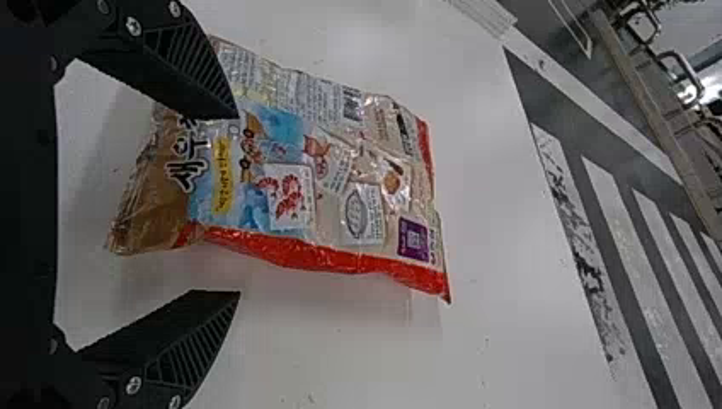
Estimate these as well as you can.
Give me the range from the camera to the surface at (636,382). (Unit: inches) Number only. 77.9
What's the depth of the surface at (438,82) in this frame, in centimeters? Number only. 47.6
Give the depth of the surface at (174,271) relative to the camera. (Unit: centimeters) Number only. 19.8
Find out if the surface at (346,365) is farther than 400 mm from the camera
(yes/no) No.
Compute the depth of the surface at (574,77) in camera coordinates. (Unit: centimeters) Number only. 414.5
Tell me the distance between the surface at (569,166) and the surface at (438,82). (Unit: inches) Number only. 108.0
